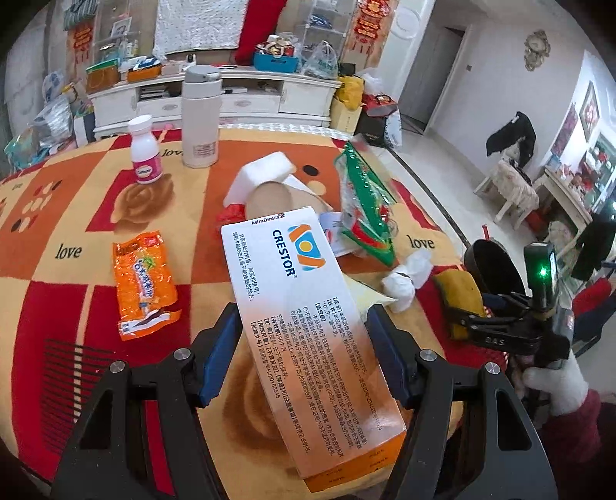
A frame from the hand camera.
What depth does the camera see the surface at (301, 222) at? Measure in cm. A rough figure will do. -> 13 cm.
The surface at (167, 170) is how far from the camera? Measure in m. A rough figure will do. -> Somewhere near 0.33 m.
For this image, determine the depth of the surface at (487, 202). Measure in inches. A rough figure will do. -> Around 74 in.
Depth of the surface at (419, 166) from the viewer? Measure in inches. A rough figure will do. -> Looks like 73 in.
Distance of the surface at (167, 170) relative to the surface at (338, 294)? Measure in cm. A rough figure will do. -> They're about 37 cm apart.
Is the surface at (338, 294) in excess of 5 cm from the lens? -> Yes
